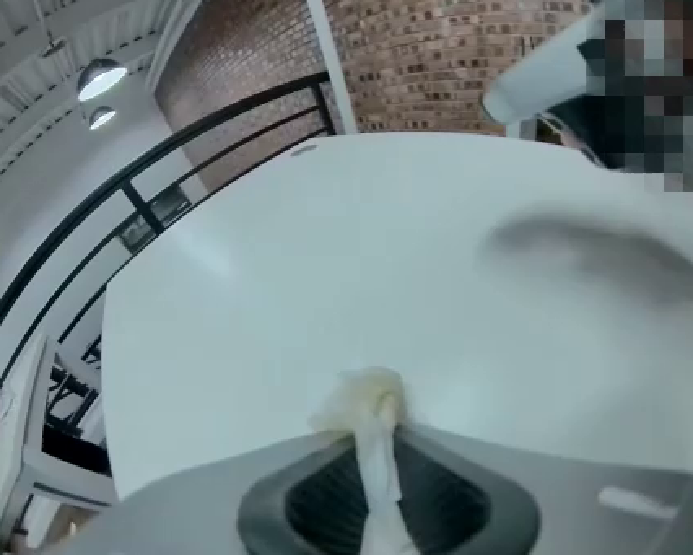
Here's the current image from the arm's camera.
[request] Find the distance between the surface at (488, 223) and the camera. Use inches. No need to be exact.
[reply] About 7 in from the camera.
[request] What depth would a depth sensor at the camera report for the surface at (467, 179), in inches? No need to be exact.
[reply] I'd estimate 9 in.
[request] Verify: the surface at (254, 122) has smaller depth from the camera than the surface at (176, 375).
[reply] No
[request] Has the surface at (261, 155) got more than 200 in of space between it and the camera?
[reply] No
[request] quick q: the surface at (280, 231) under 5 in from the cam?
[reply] No
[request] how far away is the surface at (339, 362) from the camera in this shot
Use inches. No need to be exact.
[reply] That's 5 in.
